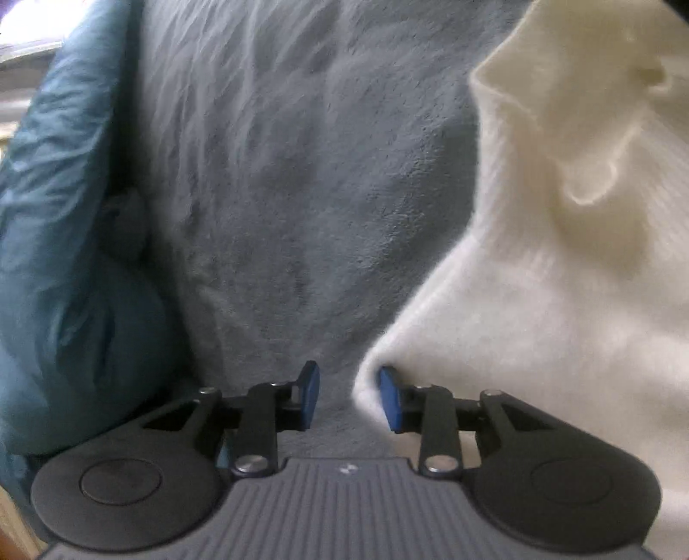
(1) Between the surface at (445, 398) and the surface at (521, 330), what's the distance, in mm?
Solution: The distance is about 41 millimetres.
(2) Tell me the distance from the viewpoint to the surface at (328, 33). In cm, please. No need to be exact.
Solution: Close to 15 centimetres.
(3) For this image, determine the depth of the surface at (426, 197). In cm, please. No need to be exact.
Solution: The depth is 13 centimetres.
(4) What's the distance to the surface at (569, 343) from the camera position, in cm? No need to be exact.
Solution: Close to 10 centimetres.
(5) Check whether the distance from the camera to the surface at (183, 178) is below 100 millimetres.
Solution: No
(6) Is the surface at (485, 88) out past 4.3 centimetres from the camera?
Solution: Yes
